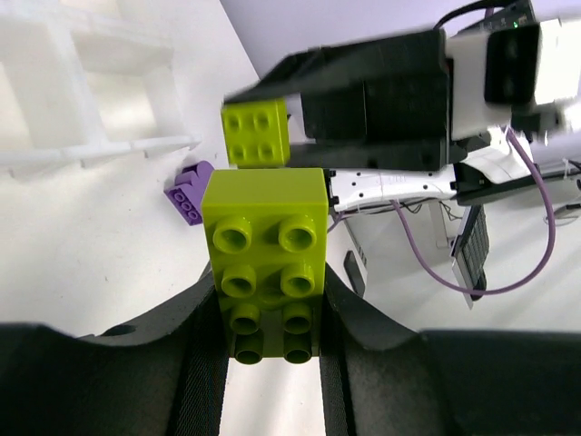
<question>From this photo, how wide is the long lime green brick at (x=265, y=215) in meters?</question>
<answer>0.031 m</answer>
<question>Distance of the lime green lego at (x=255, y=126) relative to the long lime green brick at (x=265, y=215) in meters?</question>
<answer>0.112 m</answer>
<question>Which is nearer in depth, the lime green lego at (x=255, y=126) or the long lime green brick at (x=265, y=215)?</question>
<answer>the long lime green brick</answer>
